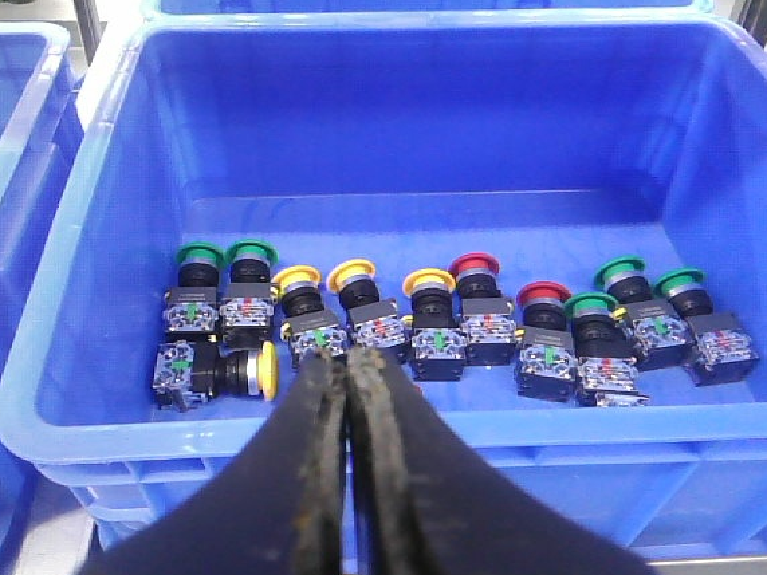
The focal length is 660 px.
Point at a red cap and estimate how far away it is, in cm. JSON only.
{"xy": [472, 260], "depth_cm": 48.4}
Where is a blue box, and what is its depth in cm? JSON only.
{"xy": [559, 145], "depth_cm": 54.1}
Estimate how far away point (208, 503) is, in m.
0.068
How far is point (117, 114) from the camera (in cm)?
38.6
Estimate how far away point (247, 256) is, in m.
0.478
